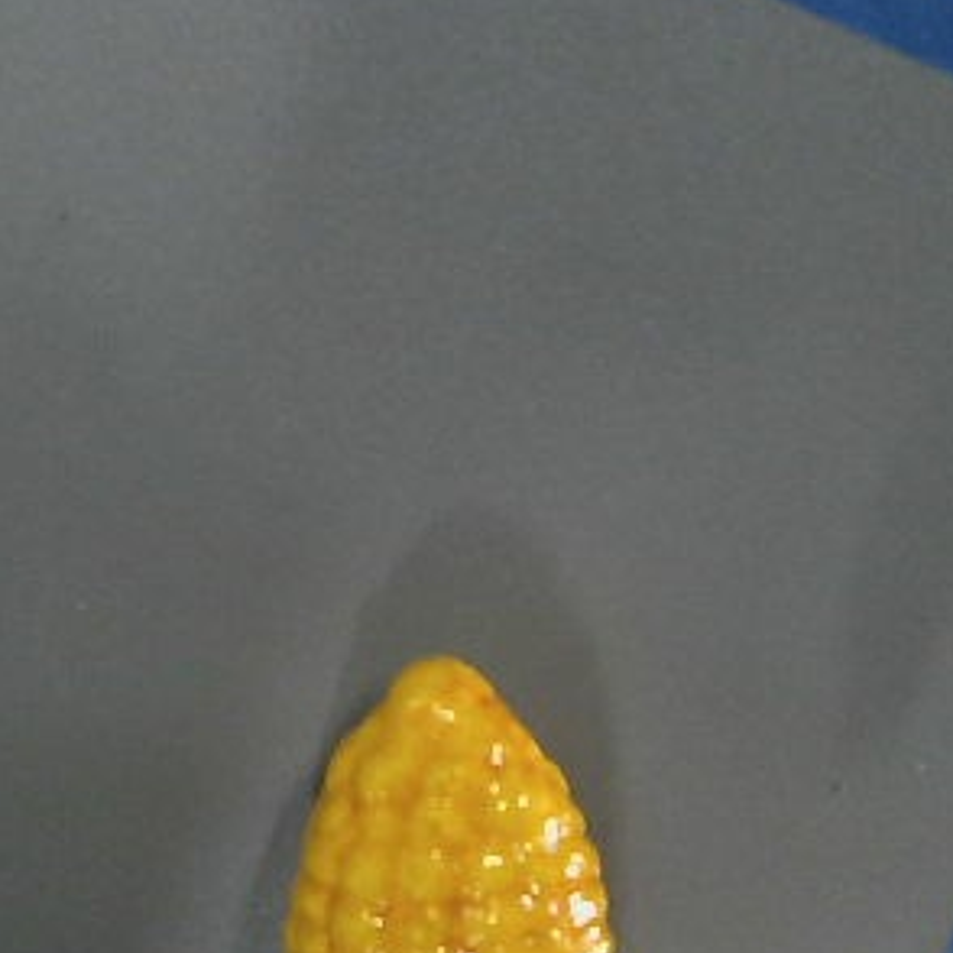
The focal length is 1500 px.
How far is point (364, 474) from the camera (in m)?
0.188
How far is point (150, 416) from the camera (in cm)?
18.7
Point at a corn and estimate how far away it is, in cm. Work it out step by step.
Position in the image: (445, 935)
Opposite edges: (288, 912), (603, 903)
Span in the image = √((603 - 288)² + (912 - 903)²) = 315 px
True span ≈ 3.6 cm
Distance from the camera = focal length × true span / span in the image = 1500 × 3.6 / 315 = 17.1 cm
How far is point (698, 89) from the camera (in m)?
0.181
